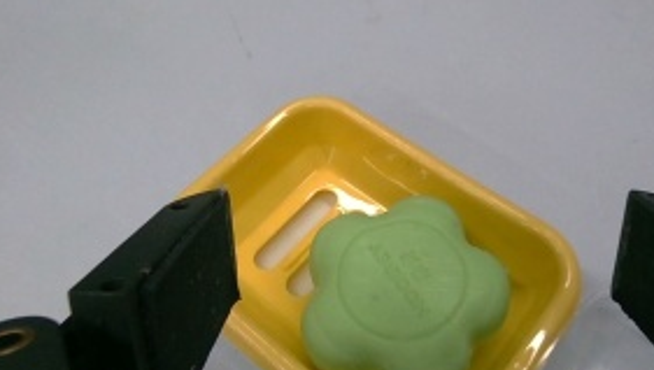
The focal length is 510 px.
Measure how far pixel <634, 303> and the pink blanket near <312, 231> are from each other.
I can't tell, because I don't see any pink blanket.

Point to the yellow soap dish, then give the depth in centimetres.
<541, 271>, 16.3cm

